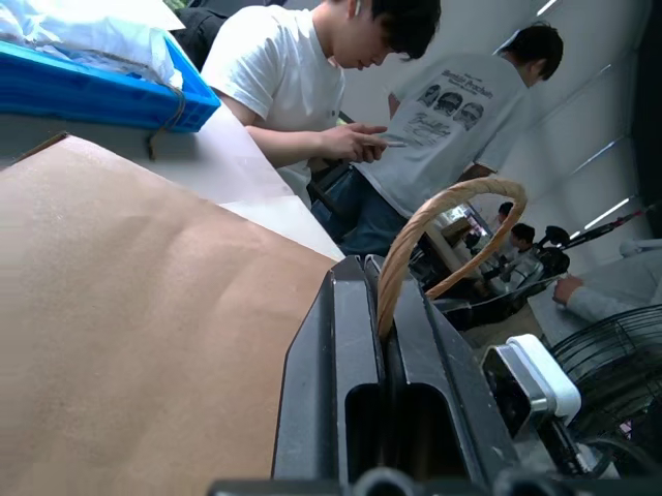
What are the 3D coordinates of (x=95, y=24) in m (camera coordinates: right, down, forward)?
(-0.201, -0.191, 0.345)

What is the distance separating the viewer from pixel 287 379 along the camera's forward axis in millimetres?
60

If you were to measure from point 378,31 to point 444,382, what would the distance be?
38.53 inches

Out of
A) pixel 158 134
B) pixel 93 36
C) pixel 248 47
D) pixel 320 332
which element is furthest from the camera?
pixel 248 47

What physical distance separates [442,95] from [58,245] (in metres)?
1.268

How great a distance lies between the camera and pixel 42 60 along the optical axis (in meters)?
0.305

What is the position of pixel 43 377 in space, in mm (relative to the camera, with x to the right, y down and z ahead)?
(-87, 40, 121)

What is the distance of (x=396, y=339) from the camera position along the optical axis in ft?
0.220

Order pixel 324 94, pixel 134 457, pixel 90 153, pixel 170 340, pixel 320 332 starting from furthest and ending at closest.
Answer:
pixel 324 94
pixel 90 153
pixel 170 340
pixel 134 457
pixel 320 332

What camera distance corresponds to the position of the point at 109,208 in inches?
6.86

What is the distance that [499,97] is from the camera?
1.209 metres

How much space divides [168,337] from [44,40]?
11.54 inches

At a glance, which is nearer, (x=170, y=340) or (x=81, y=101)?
(x=170, y=340)

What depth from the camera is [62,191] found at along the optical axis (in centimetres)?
17.0

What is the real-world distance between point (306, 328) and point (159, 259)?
12.0cm

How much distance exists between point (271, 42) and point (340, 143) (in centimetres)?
26.1

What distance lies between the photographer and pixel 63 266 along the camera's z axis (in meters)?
0.148

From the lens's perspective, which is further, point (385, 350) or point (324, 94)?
point (324, 94)

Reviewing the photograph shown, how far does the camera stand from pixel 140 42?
0.399 metres

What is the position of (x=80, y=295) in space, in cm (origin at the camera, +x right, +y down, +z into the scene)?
(-8.8, 1.7, 14.2)

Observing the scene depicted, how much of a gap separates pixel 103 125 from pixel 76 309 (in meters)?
0.336

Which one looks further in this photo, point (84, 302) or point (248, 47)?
point (248, 47)

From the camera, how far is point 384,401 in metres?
0.062
